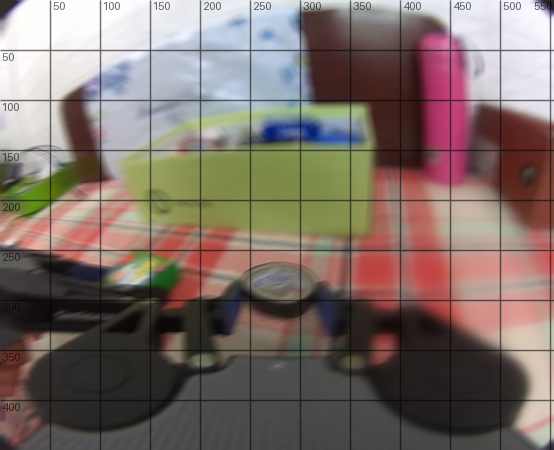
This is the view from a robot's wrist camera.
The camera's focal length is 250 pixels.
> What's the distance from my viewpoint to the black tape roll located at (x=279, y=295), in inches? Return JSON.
{"answer_in": 5.1}
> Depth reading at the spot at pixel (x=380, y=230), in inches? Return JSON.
{"answer_in": 9.2}
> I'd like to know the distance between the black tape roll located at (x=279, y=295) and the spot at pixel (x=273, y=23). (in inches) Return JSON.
{"answer_in": 14.1}
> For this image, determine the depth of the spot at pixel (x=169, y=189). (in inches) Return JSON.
{"answer_in": 10.4}
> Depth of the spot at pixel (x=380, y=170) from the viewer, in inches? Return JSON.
{"answer_in": 13.5}
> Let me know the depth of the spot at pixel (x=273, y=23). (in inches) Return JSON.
{"answer_in": 11.2}
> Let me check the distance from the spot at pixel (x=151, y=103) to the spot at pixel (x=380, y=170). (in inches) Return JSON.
{"answer_in": 16.1}
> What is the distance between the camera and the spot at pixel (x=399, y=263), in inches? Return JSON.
{"answer_in": 7.8}
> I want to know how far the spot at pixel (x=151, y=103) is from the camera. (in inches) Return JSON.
{"answer_in": 15.6}
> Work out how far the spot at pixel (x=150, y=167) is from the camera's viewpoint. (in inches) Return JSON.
{"answer_in": 9.9}
